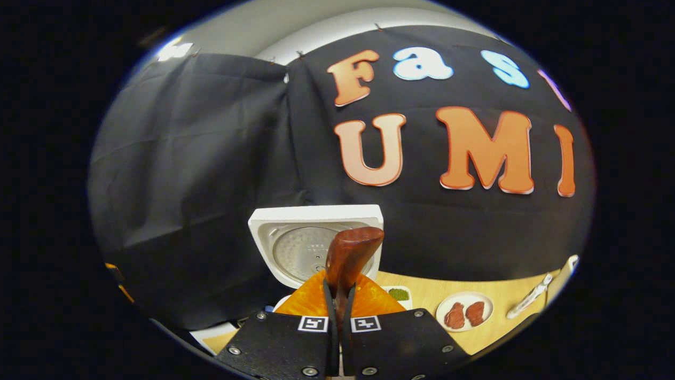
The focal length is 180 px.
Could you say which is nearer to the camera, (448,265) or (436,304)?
(436,304)

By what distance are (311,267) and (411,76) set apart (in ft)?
2.505

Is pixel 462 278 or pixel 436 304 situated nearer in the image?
pixel 436 304

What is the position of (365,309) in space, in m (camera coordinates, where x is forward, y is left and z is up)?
(0.079, -0.017, -0.083)

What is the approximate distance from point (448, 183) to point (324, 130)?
60.6 cm

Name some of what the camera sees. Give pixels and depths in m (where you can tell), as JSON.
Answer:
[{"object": "plate", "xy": [464, 313]}, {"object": "raised lid", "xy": [309, 238]}, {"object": "spoon", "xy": [352, 249], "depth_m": 0.094}]

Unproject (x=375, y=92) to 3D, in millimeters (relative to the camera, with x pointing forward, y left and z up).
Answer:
(575, -150, 448)

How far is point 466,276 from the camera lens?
0.451 metres

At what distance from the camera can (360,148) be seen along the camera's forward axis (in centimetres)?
68.2

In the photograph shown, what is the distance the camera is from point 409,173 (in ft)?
1.885

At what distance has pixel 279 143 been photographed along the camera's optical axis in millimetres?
917

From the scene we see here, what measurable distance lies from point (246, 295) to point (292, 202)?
606mm

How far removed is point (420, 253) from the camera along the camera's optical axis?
58.4 centimetres

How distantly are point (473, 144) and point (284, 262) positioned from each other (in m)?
0.653

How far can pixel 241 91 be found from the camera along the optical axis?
69.6cm

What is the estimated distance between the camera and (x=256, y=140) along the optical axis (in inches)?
31.25

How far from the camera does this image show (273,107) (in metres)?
0.859

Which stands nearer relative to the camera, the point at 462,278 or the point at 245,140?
the point at 462,278
